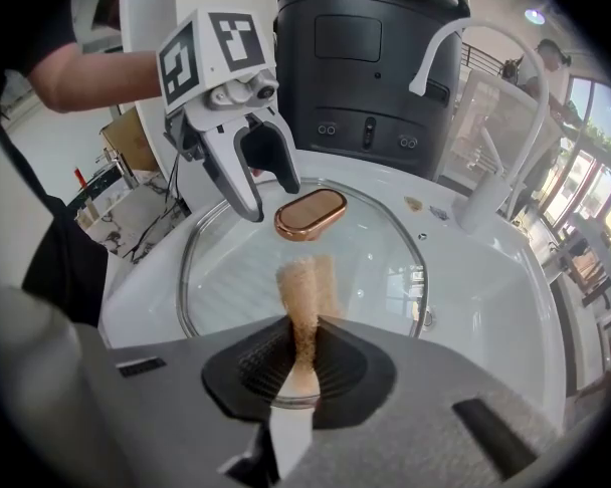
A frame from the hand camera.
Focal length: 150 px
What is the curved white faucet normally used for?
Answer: Dispensing water
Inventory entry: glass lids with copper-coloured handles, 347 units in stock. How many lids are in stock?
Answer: 347 units
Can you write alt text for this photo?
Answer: A gripper holds a tan-bristled brush near a glass lid in a white sink.
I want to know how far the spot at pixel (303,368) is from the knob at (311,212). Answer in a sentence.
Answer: The Euclidean distance from the spot at pixel (303,368) to the knob at (311,212) measures 12.5 cm.
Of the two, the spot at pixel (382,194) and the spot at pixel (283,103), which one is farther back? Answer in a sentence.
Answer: From the camera's viewpoint, the farther of the spot at pixel (382,194) and the spot at pixel (283,103) is the spot at pixel (283,103).
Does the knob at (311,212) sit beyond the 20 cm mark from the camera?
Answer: No.
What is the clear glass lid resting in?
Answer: It is resting in a white sink basin.
